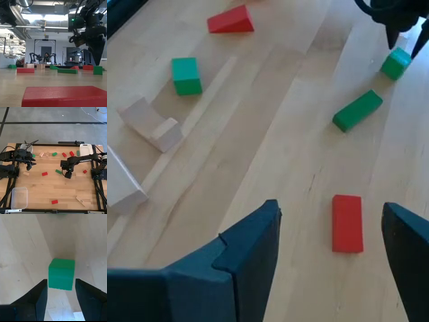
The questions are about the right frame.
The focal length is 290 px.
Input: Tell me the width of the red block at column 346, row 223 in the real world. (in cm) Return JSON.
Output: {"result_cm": 3.3}
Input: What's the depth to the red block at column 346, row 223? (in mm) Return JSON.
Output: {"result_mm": 320}
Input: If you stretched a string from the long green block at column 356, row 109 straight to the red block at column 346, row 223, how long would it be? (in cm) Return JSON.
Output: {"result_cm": 15.9}
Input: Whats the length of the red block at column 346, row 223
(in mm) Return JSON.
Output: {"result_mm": 64}
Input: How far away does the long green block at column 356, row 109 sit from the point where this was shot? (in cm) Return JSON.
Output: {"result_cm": 39.2}
